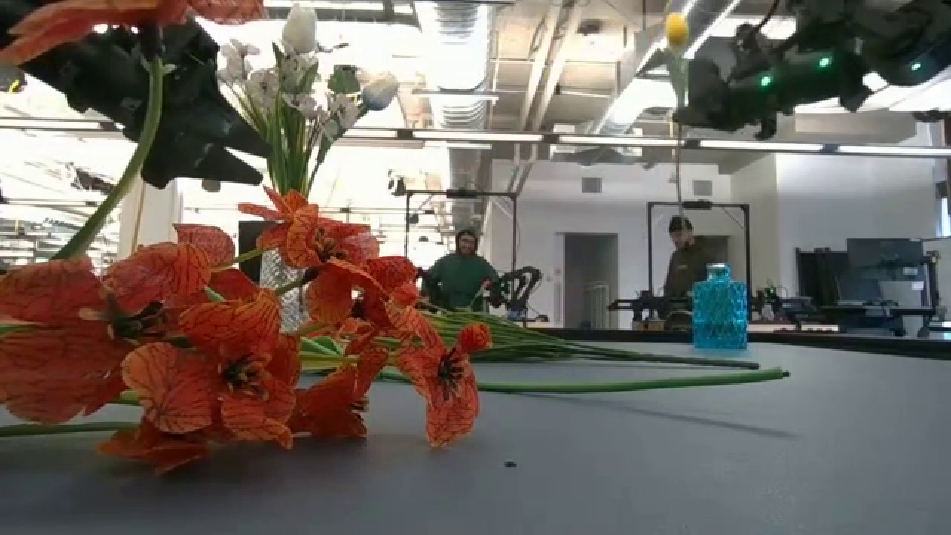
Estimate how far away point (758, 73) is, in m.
0.563
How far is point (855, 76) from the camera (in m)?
0.493
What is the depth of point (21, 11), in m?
0.349
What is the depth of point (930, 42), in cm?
43.4
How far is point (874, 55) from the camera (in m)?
0.470
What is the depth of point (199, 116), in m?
0.377
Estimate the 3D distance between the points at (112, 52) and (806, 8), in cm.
66.4
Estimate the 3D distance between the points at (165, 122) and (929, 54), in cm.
66.4
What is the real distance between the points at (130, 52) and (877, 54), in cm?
63.0
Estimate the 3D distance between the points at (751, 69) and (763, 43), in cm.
4.2
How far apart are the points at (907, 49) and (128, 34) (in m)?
0.674
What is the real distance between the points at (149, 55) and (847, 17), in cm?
61.7
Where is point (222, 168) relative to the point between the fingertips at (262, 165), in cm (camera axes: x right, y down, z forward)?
-4.0, 0.1, 0.7
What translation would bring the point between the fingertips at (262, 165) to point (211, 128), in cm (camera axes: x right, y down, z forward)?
-1.6, -1.8, -5.4
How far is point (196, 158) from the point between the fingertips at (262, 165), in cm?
6.0
